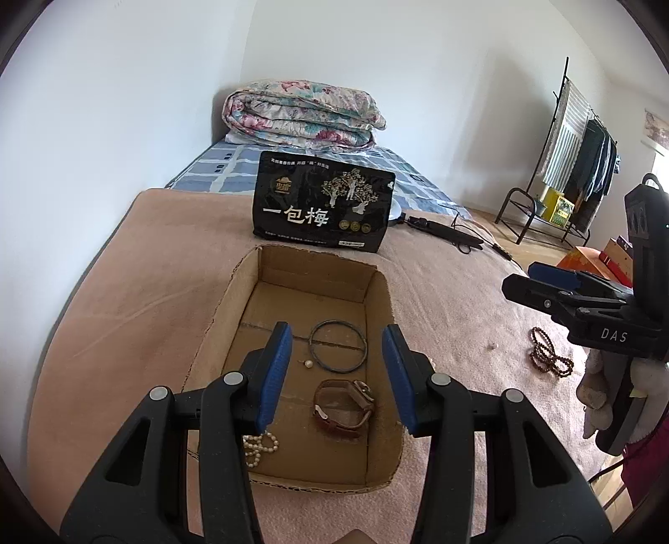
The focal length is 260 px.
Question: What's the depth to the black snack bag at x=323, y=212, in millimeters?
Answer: 433 mm

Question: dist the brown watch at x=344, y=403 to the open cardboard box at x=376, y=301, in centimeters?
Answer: 13.0 cm

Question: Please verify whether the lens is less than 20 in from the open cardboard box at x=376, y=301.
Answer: Yes

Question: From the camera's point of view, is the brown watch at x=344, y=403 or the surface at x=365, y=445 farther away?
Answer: The brown watch at x=344, y=403

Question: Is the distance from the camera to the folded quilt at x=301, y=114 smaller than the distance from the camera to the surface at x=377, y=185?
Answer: No

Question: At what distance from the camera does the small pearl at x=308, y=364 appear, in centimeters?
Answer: 26.3 cm

